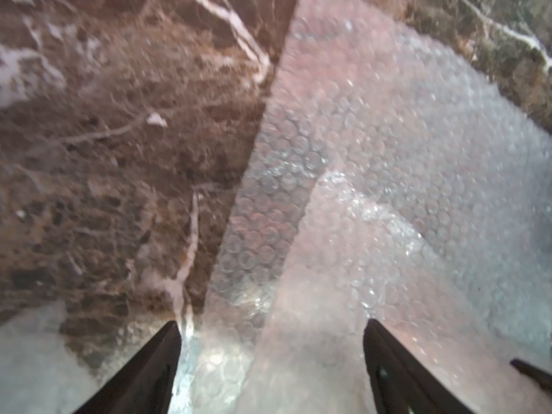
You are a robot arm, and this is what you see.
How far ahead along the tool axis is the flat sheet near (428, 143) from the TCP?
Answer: ~116 millimeters.
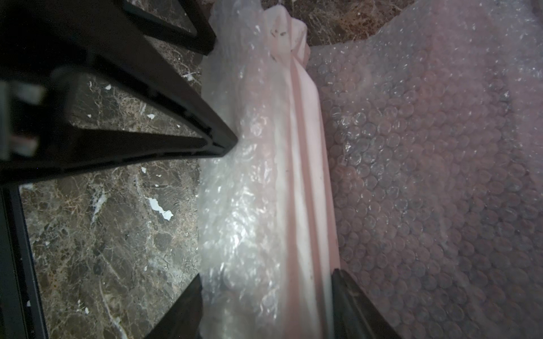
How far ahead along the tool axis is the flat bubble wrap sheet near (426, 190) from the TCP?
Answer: ~69 millimeters.
